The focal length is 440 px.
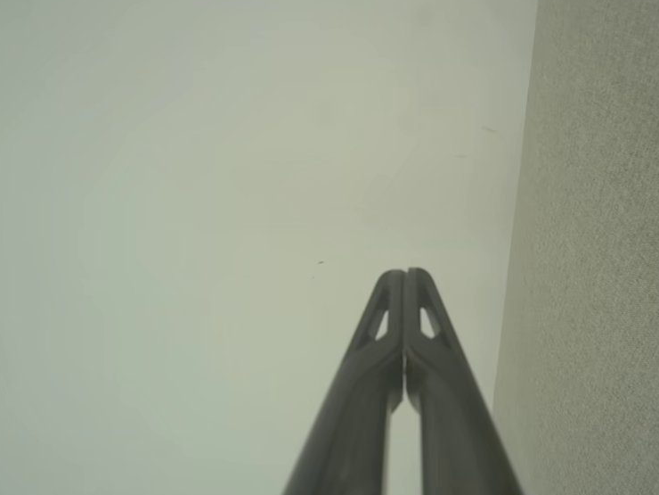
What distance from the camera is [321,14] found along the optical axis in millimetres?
482

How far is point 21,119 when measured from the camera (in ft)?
1.806

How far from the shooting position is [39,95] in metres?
0.540

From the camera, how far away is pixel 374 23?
1.571 ft

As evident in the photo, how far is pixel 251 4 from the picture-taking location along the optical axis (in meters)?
0.487

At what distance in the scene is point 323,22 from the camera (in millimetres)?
484

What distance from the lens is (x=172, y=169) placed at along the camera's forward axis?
1.821 feet

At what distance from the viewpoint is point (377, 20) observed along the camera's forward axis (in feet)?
1.566

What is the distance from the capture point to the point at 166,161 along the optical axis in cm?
55.3
